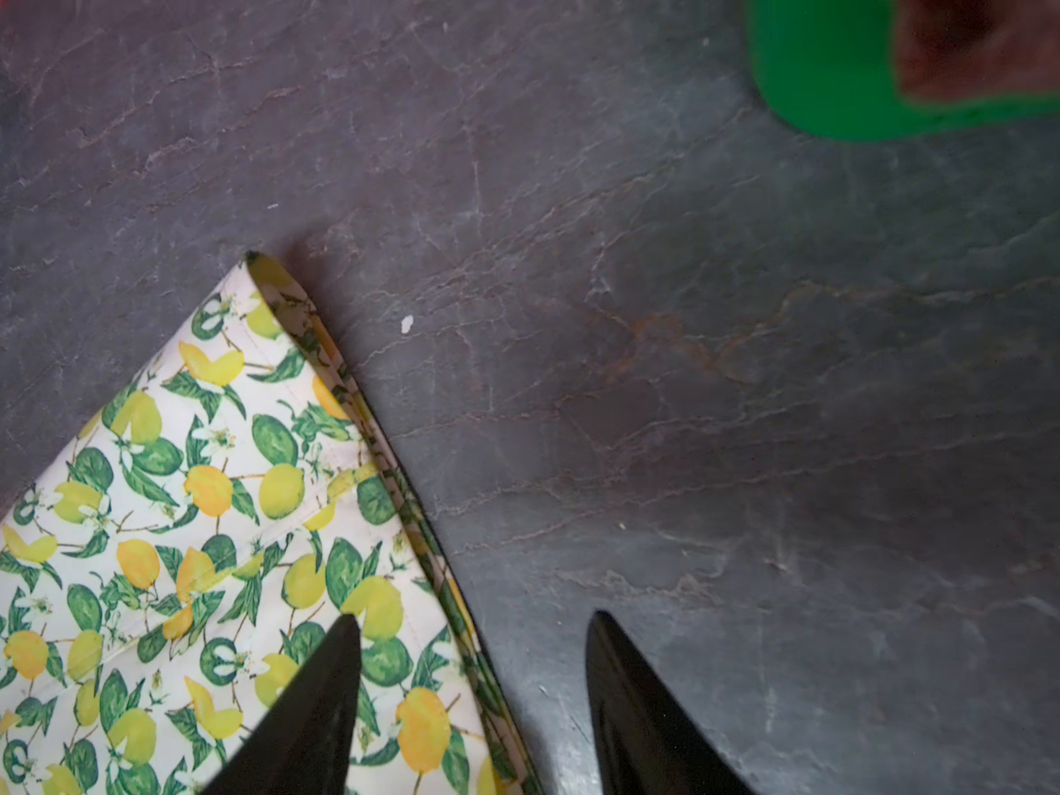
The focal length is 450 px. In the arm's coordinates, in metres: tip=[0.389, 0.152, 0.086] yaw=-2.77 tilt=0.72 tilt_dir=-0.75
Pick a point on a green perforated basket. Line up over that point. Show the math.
Green perforated basket: pixel (856, 114)
Going straight down, the gripper lands at: (534, 569)
Gap right in the picture ~ 0.105 m
Gap up in the picture ~ 0.130 m
Picture right, in the arm's axes = (cos(yaw), sin(yaw)) = (cos(-2.77), sin(-2.77)) = (-0.932, -0.363)
Picture up, in the arm's axes = (-sin(yaw), cos(yaw)) = (0.363, -0.932)
Move = gap right * picture right + gap up * picture up = 0.105 * (-0.932, -0.363) + 0.130 * (0.363, -0.932) = (-0.051, -0.159) m
New position = tip + move = (0.389, 0.152) + (-0.051, -0.159) = (0.338, -0.007) m
Length of the move = sqrt((-0.051)**2 + (-0.159)**2) = 0.167 m
Lined up to begin with (within 0.02 m)? 0.167 >= 0.02, so no
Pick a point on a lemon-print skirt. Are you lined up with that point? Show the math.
Lemon-print skirt: pixel (88, 664)
Going straight down, the gripper lands at: (534, 569)
Gap right in the picture ~ -0.217 m
Gap up in the picture ~ -0.052 m
Picture right, in the arm's axes = (cos(yaw), sin(yaw)) = (cos(-2.77), sin(-2.77)) = (-0.932, -0.363)
Picture up, in the arm's axes = (-sin(yaw), cos(yaw)) = (0.363, -0.932)
Move = gap right * picture right + gap up * picture up = -0.217 * (-0.932, -0.363) + (-0.052) * (0.363, -0.932) = (0.183, 0.127) m
New position = tip + move = (0.389, 0.152) + (0.183, 0.127) = (0.572, 0.279) m
Length of the move = sqrt(0.183**2 + 0.127**2) = 0.223 m
Lined up (within 0.02 m)? 0.223 >= 0.02, so no
